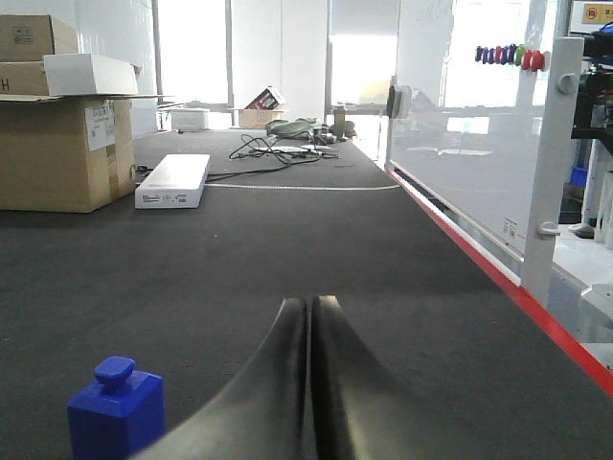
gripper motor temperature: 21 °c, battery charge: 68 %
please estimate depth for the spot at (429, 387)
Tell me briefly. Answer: 44.5 cm, roughly.
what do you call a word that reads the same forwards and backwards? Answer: it's called a palindrome, like 'level'.
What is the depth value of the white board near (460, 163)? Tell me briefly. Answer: It's roughly 101.2 cm from the lens.
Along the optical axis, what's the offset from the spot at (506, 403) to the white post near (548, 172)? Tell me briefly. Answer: My estimate is 21.0 cm.
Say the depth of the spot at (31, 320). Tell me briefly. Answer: Maybe 55.8 cm.
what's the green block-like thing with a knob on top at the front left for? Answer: it's actually blue, not green, and i can't tell from the photo what it's for.
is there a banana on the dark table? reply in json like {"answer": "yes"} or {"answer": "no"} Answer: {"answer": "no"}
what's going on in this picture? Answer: a long dark tabletop holds a blue block-like object up close, with cardboard and white boxes on the left, some tangled cables further back, and a clear panel with a white post on the right.
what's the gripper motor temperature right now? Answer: the gripper motor is at 21 °c.
